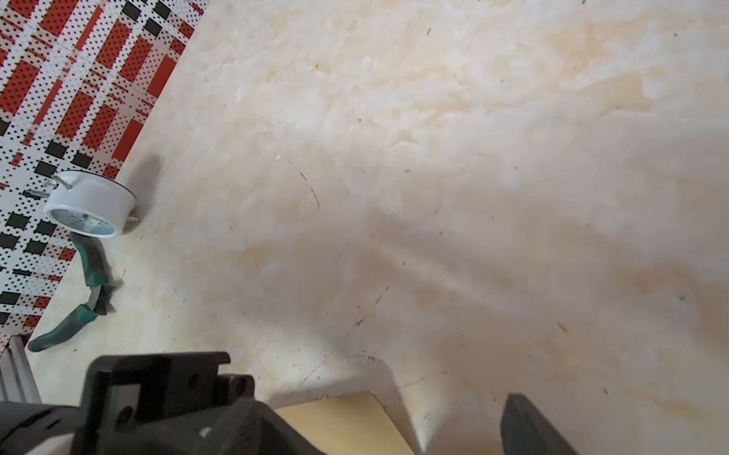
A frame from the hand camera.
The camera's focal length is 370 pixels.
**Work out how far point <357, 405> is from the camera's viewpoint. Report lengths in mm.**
251

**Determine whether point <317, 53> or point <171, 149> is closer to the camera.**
point <317, 53>

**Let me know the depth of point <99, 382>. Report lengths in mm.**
141

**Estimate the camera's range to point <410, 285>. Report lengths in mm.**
265

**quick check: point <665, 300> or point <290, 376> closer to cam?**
point <665, 300>

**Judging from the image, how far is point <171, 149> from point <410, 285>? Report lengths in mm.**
406

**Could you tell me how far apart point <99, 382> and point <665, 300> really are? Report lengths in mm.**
256

